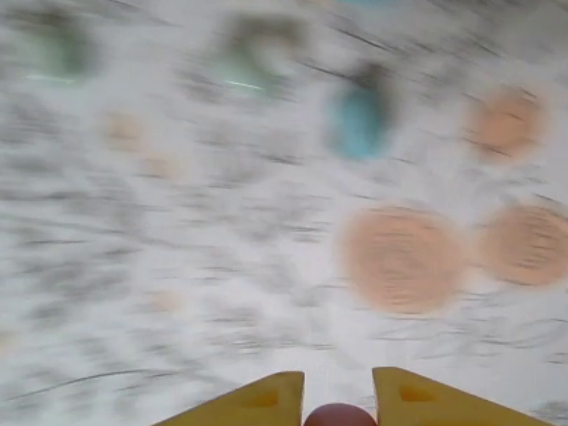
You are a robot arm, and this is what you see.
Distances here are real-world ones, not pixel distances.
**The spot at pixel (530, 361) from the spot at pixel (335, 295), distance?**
Approximately 2.7 inches

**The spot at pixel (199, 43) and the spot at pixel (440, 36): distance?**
Approximately 3.0 inches

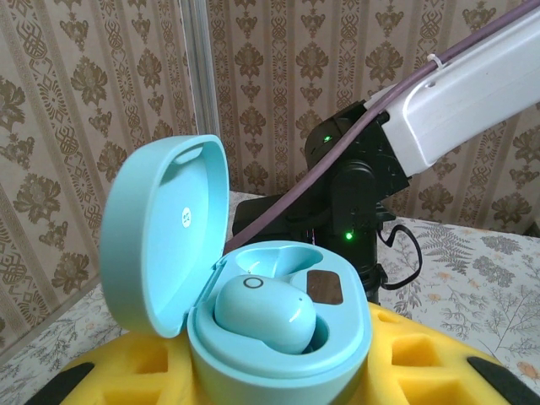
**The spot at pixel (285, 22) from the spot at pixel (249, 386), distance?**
Approximately 27.9 inches

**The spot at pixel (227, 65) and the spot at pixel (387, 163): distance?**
Approximately 23.6 inches

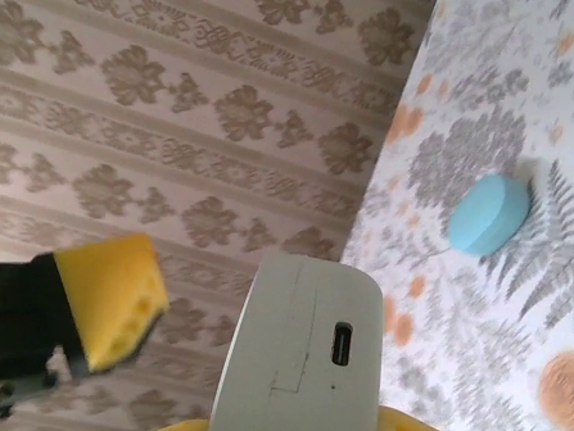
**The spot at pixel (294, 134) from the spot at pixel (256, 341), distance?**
Approximately 22.4 inches

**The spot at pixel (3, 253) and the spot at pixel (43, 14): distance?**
Approximately 11.1 inches

